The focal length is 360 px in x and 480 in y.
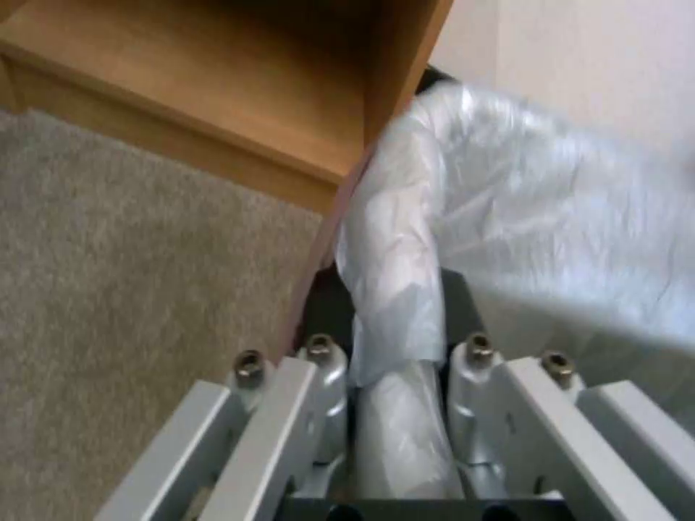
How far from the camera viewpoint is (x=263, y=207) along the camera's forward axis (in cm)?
46.0

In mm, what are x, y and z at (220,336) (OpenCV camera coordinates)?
(-138, 61, 383)

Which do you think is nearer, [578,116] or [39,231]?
[39,231]

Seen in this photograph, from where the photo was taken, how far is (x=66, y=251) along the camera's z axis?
360 mm

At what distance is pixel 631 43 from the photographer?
2.120ft

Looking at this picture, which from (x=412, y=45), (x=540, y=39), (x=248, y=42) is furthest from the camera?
(x=540, y=39)

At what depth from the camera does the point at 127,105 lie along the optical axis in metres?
0.390

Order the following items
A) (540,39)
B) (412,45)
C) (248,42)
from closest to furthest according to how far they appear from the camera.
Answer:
1. (412,45)
2. (248,42)
3. (540,39)

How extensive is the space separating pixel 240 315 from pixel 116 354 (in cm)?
12.1

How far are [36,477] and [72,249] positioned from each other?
164 millimetres

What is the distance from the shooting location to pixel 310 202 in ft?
1.516

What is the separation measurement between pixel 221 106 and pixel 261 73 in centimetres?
7.5

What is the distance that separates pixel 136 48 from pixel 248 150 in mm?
153

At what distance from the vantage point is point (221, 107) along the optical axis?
1.349 ft

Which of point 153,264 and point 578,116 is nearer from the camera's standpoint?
point 153,264

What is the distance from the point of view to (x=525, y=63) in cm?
67.6

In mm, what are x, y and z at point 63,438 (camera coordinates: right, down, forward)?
(-246, 115, 302)

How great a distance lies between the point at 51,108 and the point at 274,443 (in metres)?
0.491

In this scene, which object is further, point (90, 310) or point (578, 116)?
point (578, 116)

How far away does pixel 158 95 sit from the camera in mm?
387

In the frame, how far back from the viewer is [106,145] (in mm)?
417

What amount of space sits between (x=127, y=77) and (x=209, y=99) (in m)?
0.085

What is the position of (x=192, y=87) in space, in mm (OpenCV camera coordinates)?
(-181, -150, 408)
